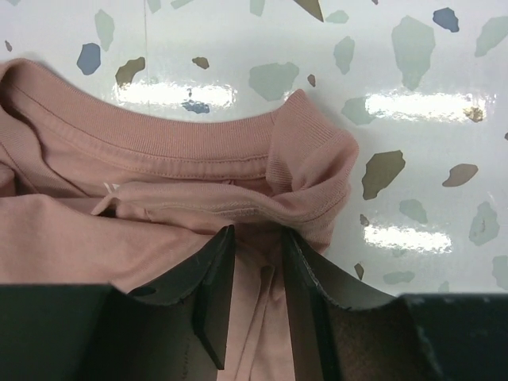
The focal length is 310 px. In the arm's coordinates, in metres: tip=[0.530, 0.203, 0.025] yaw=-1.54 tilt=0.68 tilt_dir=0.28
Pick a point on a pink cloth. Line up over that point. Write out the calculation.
Pink cloth: pixel (80, 156)
Spot straight below the gripper: (257, 232)
Error right in the image ~ -0.094 m
Error up in the image ~ 0.035 m
Image right, in the arm's axes = (cos(yaw), sin(yaw)) = (cos(-1.54), sin(-1.54)) = (0.031, -1.000)
Image up, in the arm's axes = (-sin(yaw), cos(yaw)) = (1.000, 0.031)
Move = error right * image right + error up * image up = -0.094 * (0.031, -1.000) + 0.035 * (1.000, 0.031) = (0.032, 0.095) m
Goal = tip + move = (0.530, 0.203) + (0.032, 0.095) = (0.562, 0.298) m
Length of the move = sqrt(0.032**2 + 0.095**2) = 0.100 m
Already lined up (within 0.02 m)? 0.100 >= 0.02, so no
